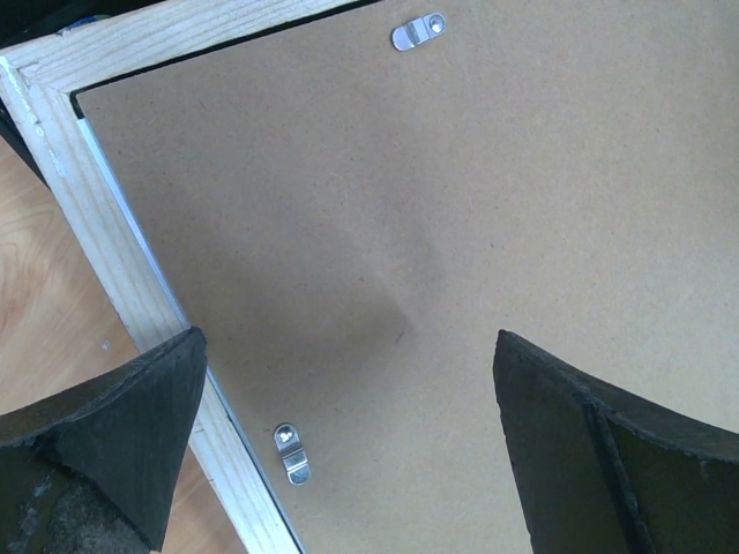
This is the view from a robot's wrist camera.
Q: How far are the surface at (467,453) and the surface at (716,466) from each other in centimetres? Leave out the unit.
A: 14.9
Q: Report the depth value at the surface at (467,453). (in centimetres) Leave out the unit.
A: 20.2
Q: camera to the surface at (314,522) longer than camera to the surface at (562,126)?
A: No
